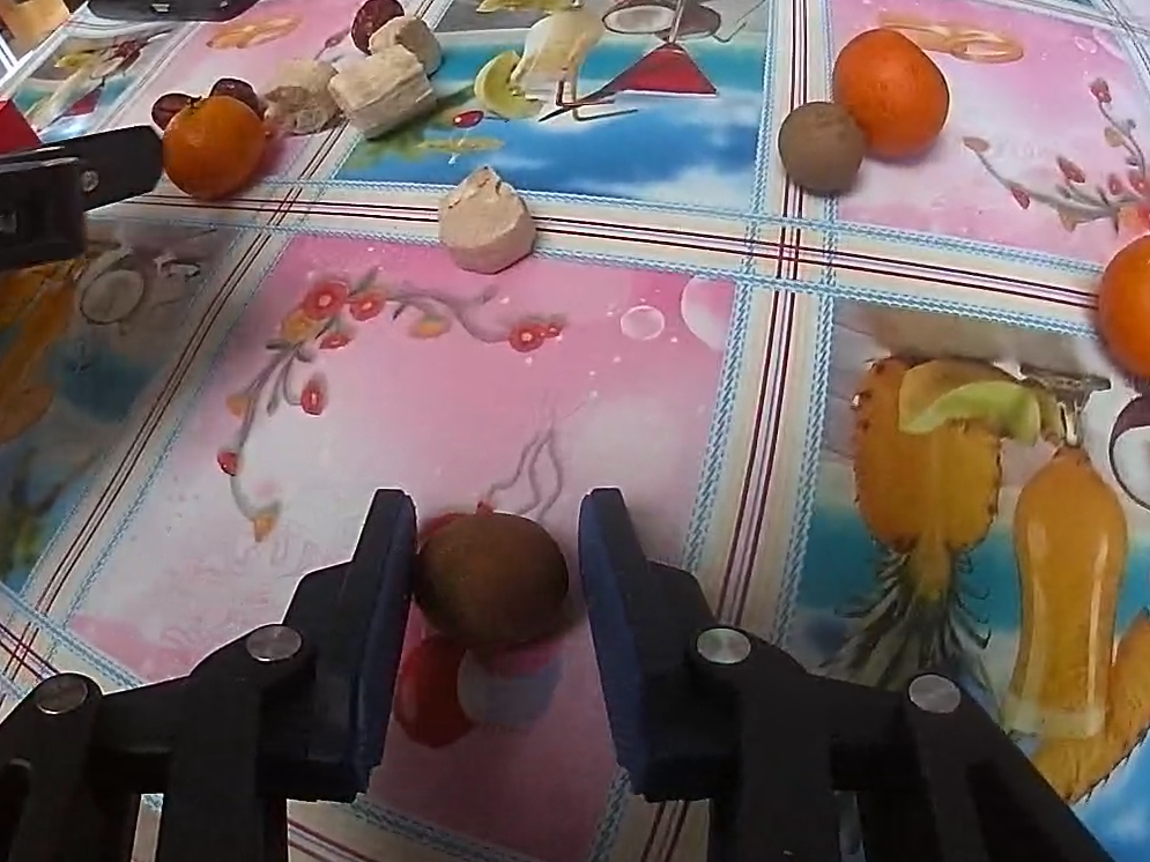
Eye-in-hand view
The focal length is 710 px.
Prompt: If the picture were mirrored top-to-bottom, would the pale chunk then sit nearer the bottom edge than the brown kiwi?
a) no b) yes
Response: b) yes

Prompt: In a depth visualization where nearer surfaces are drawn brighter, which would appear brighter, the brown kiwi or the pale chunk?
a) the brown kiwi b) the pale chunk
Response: a) the brown kiwi

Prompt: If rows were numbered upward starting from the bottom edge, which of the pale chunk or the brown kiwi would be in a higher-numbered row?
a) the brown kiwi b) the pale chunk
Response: b) the pale chunk

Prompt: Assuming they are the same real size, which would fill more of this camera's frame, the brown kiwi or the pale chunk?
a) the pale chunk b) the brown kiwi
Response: b) the brown kiwi

